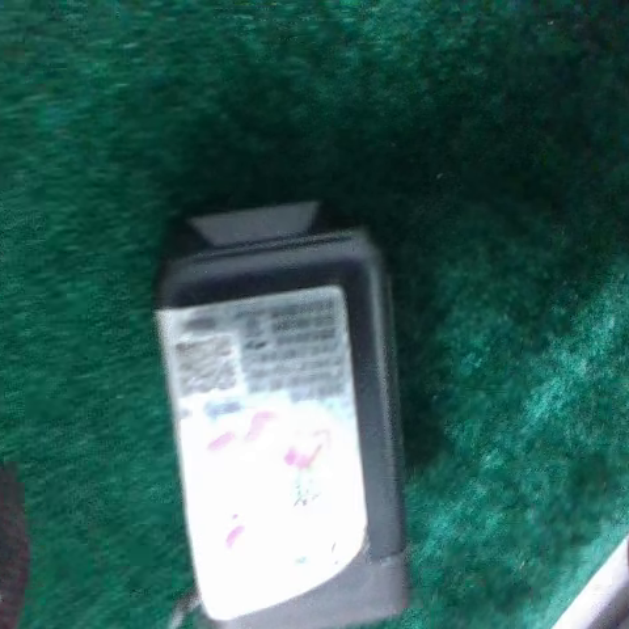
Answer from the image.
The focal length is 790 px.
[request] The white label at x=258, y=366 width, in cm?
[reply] 3
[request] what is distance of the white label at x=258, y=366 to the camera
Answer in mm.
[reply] 140
